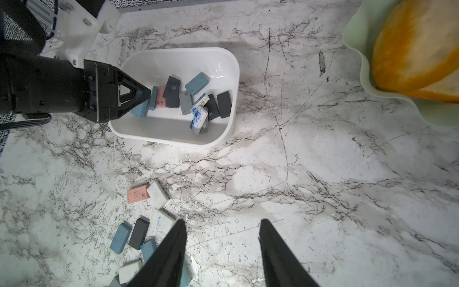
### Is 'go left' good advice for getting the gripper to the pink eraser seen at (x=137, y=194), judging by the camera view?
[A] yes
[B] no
A

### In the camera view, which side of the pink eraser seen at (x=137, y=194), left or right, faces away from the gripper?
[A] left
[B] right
A

